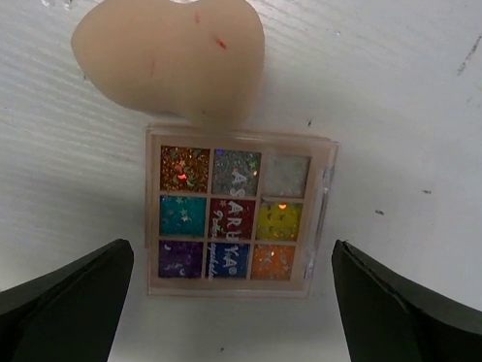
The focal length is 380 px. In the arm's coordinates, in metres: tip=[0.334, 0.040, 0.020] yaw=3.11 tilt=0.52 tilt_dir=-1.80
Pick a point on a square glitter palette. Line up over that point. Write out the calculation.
Square glitter palette: at (238, 197)
Going straight down, the gripper lands at: (230, 241)
Gap right in the image ≈ 0.003 m
Gap up in the image ≈ 0.019 m
Image right, in the arm's axes = (cos(yaw), sin(yaw)) = (cos(3.11), sin(3.11)) = (-1.000, 0.032)
Image up, in the arm's axes = (-sin(yaw), cos(yaw)) = (-0.032, -1.000)
Move = gap right × image right + gap up × image up = 0.003 × (-1.000, 0.032) + 0.019 × (-0.032, -1.000) = (-0.004, -0.019) m
Goal = tip + move = (0.334, 0.040) + (-0.004, -0.019) = (0.330, 0.021) m
Distance to move = √((-0.004)² + (-0.019)²) = 0.019 m
Already lined up (within 0.02 m)? 0.019 < 0.02, so yes
